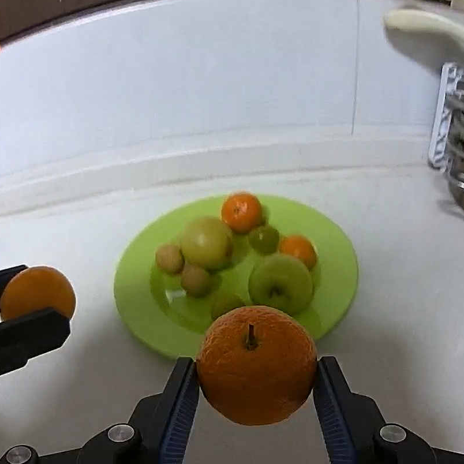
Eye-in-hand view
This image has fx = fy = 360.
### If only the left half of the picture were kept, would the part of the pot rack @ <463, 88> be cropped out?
yes

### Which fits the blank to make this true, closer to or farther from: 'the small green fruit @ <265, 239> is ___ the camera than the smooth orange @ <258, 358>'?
farther from

